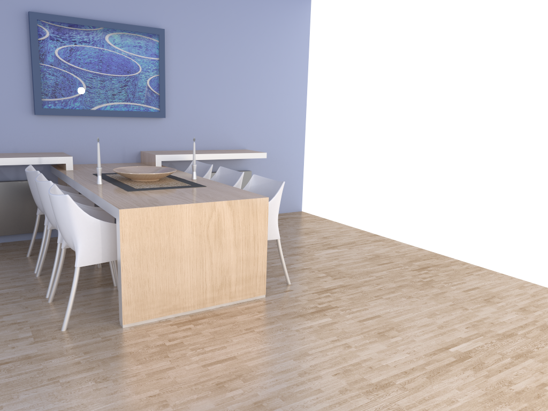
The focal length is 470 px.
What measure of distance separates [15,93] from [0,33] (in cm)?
52

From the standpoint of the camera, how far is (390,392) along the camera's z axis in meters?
2.25

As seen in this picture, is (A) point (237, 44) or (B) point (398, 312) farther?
(A) point (237, 44)

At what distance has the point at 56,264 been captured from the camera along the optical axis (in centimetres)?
323

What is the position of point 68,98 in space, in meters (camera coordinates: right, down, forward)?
(-1.95, -1.01, 4.51)

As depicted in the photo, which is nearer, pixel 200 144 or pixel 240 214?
pixel 240 214

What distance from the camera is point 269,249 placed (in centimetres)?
455

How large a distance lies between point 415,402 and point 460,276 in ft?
6.57

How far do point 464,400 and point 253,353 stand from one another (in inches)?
41.9

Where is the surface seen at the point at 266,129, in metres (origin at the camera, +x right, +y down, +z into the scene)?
(-0.09, -0.94, 5.86)

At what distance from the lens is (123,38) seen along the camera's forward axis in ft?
15.4

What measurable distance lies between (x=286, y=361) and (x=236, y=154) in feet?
9.96

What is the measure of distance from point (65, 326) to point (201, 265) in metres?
0.86

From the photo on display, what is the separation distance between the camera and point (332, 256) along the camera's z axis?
172 inches

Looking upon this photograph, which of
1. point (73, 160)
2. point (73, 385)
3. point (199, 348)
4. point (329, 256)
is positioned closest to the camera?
point (73, 385)

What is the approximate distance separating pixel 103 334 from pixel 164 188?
3.66ft

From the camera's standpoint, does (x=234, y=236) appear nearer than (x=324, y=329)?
No

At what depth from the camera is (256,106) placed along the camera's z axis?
18.8 feet

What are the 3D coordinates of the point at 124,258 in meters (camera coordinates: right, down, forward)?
(-0.86, 0.30, 2.74)

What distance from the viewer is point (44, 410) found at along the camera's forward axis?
6.66ft

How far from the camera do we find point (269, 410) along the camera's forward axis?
6.81 ft

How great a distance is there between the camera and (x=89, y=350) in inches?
100

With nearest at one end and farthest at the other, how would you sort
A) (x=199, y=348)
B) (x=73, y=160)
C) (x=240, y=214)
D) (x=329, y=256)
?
(x=199, y=348) < (x=240, y=214) < (x=329, y=256) < (x=73, y=160)
